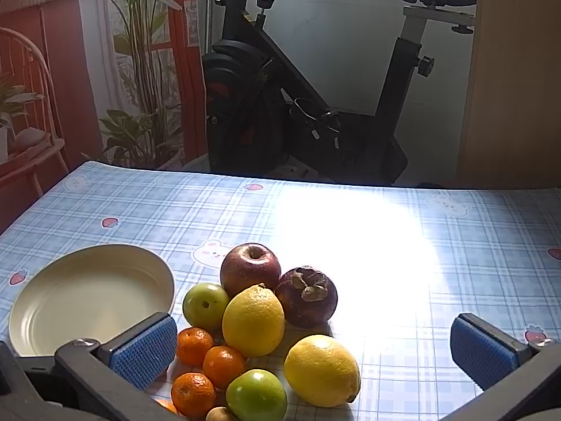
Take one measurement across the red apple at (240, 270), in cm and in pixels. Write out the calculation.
Actual size ~ 5.9 cm
Endpoints: (219, 274), (279, 263)
Size in pixels = sqrt((279 - 219)**2 + (274 - 263)**2) = 61 px
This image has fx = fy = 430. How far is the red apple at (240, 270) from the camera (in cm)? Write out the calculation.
Depth = focal length * actual size / size in pixels = 430 * 5.9 / 61 = 41.6 cm
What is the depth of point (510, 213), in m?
0.574
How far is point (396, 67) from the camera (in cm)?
103.2
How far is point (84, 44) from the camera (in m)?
0.913
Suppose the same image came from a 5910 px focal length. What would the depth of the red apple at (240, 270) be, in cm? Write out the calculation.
Depth = focal length * actual size / size in pixels = 5910 * 5.9 / 61 = 571.6 cm
